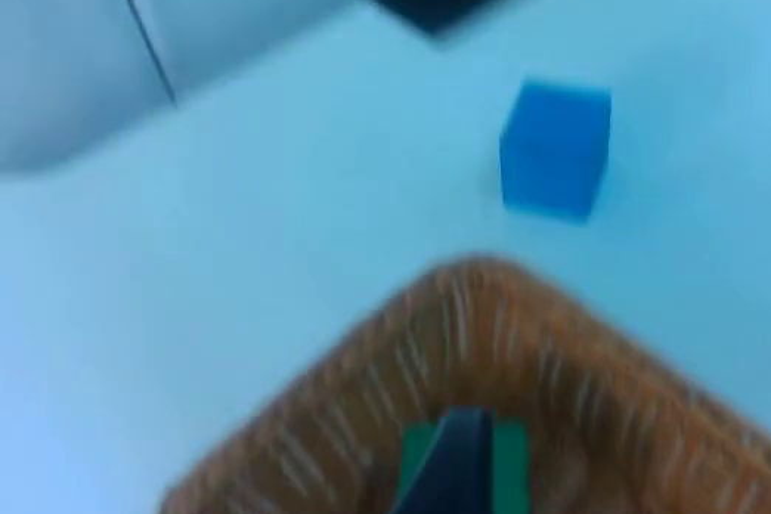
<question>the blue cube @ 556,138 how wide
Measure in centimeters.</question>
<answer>Close to 5.8 centimeters.</answer>
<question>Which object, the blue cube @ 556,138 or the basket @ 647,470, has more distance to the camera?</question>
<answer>The blue cube is deeper.</answer>
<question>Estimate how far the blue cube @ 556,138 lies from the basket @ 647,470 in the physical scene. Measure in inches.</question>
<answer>roughly 7.0 inches</answer>
